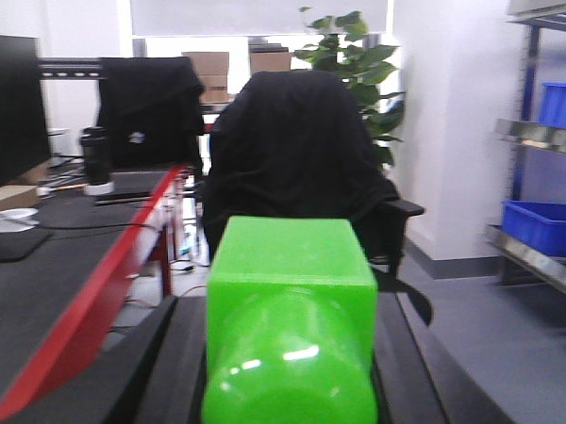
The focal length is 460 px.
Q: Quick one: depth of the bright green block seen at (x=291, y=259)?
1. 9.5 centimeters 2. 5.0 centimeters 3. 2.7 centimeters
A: 1.
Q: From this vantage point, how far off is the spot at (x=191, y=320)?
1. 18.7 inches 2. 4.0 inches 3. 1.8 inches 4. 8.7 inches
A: 2.
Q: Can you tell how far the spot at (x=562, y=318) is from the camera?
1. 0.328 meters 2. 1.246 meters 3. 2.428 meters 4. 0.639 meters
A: 3.
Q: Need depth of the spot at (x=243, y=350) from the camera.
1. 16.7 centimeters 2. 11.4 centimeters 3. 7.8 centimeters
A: 3.
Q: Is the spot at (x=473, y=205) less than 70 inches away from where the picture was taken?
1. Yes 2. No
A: 2.
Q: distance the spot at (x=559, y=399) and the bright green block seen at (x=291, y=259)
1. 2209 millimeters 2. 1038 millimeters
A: 1.
